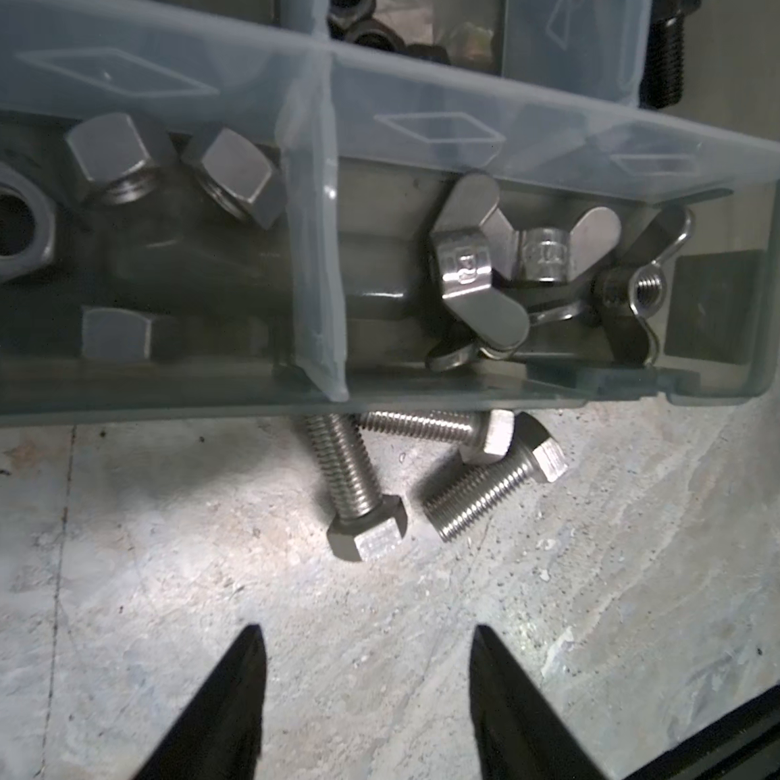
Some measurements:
claw tip to the silver screw at (535, 460) distance: 9 cm
Image up/down needed from the gripper's centerline for the silver nut at (238, 176): up
fingertip distance (the black screw at (675, 5)): 21 cm
